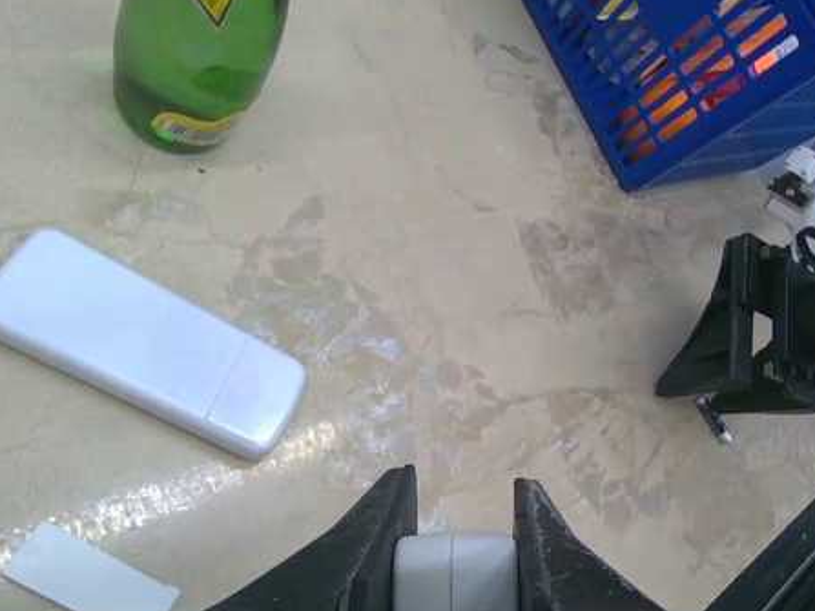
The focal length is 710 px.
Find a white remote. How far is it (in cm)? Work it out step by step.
Position in the image: (61, 301)
Edges: (115, 394), (166, 291)
Size in pixels = √((166 - 115)² + (394 - 291)²) = 115 px
Physical size ≈ 5.2 cm
Distance = focal length × physical size / size in pixels = 710 × 5.2 / 115 = 32.1 cm
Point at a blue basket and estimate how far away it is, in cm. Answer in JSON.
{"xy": [708, 46], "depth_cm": 50.6}
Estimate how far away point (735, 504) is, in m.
0.538
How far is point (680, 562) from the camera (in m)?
0.480
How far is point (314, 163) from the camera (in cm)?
42.3
